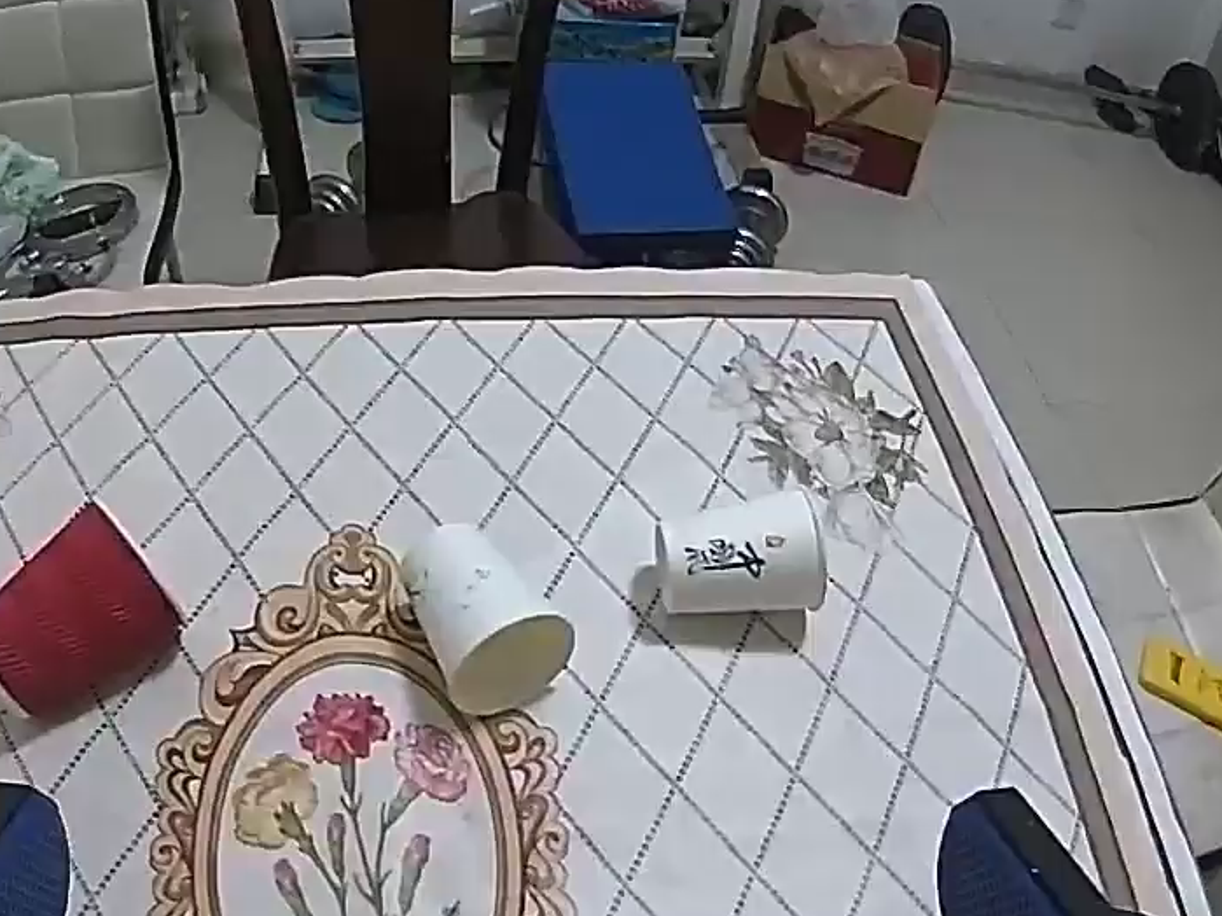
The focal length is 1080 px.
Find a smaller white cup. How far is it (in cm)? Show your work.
Location: (756, 553)
Endpoints: (656, 554), (825, 548)
Span in pixels = √((825 − 656)² + (554 − 548)²) = 169 px
True span ≈ 9.5 cm
Depth = focal length × true span ÷ span in pixels = 1080 × 9.5 ÷ 169 = 60.7 cm
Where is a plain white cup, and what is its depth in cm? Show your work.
Location: (493, 631)
Endpoints: (409, 555), (542, 694)
Span in pixels = √((542 − 409)² + (694 − 555)²) = 192 px
True span ≈ 10.3 cm
Depth = focal length × true span ÷ span in pixels = 1080 × 10.3 ÷ 192 = 57.9 cm
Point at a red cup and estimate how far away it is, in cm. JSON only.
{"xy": [86, 616], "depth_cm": 53.4}
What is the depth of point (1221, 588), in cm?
100.8
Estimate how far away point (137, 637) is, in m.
0.553
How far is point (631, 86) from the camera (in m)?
1.917
